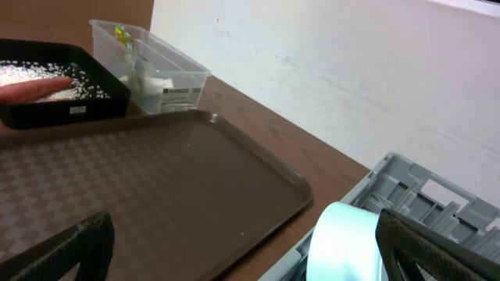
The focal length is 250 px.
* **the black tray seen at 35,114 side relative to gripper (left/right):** Left
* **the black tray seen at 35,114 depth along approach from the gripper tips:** 26.1 cm
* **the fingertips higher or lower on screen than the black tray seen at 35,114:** Lower
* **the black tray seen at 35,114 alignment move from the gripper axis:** Left by 30.0 cm, down by 4.4 cm
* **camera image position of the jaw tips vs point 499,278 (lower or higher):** Higher
